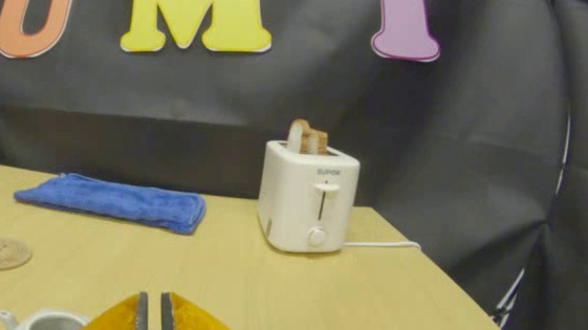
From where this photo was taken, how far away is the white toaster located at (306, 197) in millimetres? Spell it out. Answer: Four hundred eighty-four millimetres.
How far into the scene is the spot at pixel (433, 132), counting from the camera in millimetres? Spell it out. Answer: Six hundred seventy-four millimetres.
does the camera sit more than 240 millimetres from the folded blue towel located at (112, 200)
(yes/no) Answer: Yes.
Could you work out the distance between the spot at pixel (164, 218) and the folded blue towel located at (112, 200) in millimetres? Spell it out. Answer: One hundred twelve millimetres.
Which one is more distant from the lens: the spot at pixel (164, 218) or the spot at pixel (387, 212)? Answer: The spot at pixel (387, 212).
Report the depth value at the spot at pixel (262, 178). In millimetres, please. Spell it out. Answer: Six hundred fifty-nine millimetres.
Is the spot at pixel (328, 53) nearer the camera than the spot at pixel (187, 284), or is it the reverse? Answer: The spot at pixel (187, 284).
